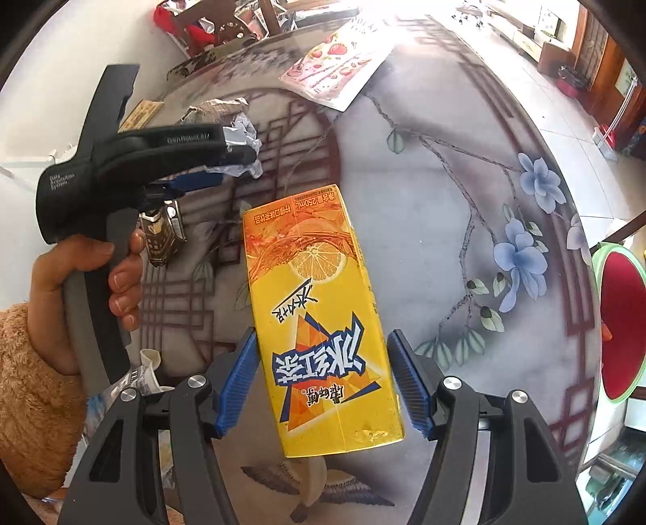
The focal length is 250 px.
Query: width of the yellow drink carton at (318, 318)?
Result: ~5.6 cm.
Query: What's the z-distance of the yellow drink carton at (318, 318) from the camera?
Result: ~10.9 cm.
